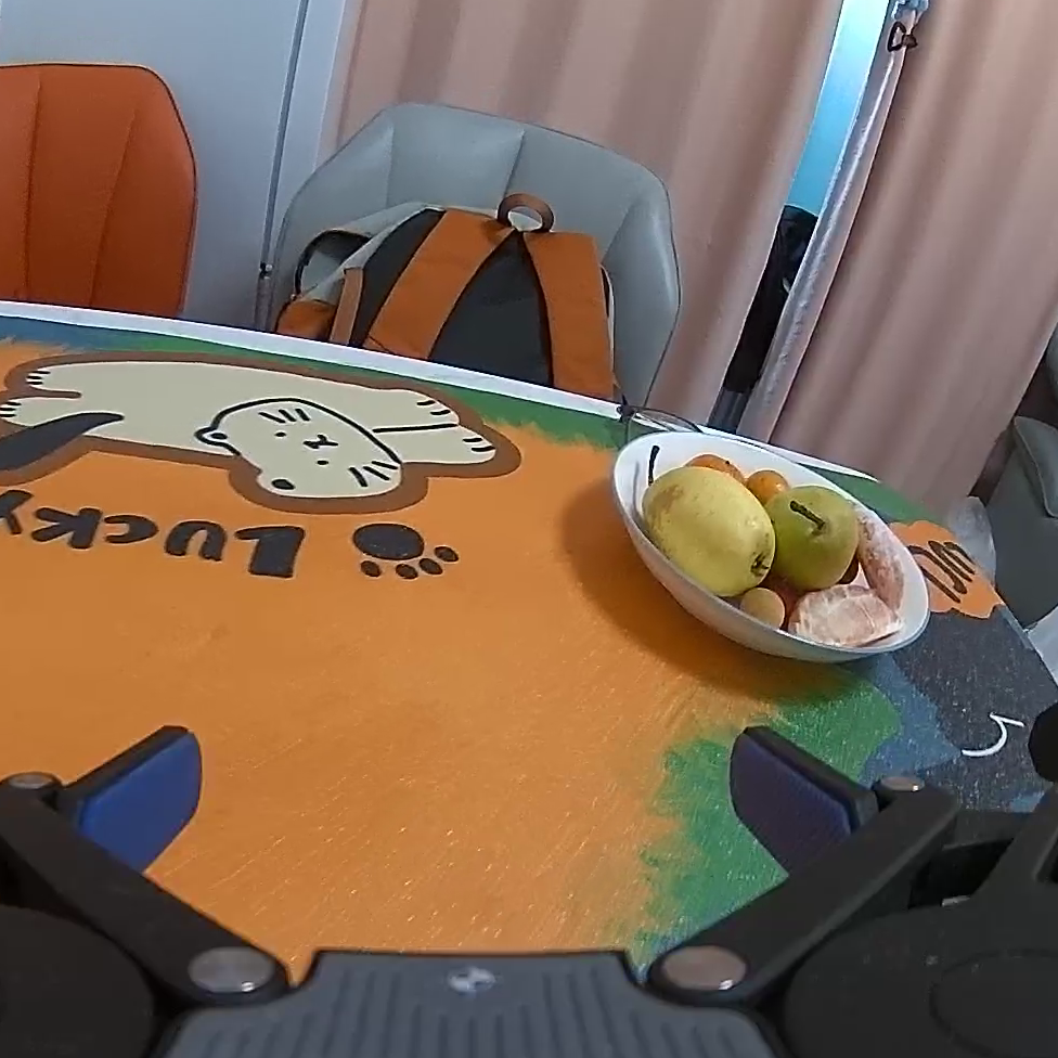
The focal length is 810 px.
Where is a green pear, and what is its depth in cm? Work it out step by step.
Pixel: (707, 526)
Edges: (661, 476), (763, 578)
Size in the image = √((763 - 661)² + (578 - 476)²) = 144 px
Real size ≈ 7.6 cm
Depth = focal length · real size / size in the image = 810 · 7.6 / 144 = 42.8 cm
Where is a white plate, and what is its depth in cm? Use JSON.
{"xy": [635, 472], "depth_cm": 46.1}
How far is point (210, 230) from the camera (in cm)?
107.8
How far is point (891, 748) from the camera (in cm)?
36.7
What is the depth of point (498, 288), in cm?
82.5
